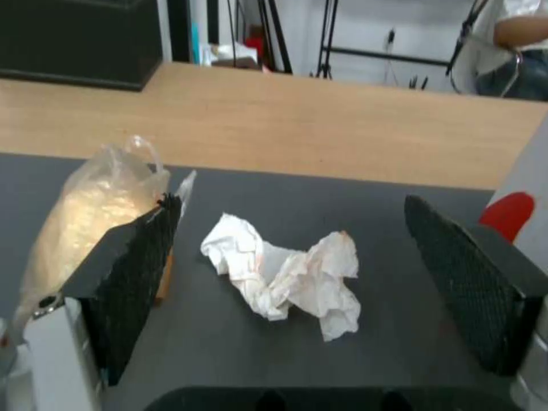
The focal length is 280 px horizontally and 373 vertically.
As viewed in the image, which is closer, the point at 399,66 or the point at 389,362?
the point at 389,362

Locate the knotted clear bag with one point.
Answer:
(96,211)

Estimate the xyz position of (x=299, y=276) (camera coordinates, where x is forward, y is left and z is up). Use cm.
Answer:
(18.1, -1.6, -3.6)

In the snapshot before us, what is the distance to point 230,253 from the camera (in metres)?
0.21

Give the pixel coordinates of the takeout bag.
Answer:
[507,211]

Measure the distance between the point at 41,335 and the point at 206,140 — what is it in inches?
11.65

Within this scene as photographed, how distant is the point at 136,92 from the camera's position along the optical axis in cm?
40.4

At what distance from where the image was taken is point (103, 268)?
0.260ft

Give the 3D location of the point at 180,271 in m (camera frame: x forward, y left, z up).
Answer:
(0.214, 0.073, -0.040)

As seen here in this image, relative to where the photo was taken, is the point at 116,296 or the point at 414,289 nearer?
the point at 116,296

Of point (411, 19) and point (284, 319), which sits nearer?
point (284, 319)

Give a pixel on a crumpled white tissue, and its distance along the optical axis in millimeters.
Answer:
(285, 273), 185 millimeters

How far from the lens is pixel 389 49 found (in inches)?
107.79

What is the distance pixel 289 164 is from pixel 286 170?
0.55 inches

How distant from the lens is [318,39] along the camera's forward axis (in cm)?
263.5

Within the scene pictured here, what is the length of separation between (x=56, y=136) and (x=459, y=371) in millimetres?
421

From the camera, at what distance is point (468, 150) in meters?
0.44

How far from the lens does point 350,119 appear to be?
44.7 cm

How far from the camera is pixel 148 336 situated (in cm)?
18.3

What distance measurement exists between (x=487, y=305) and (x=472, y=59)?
6.576 feet
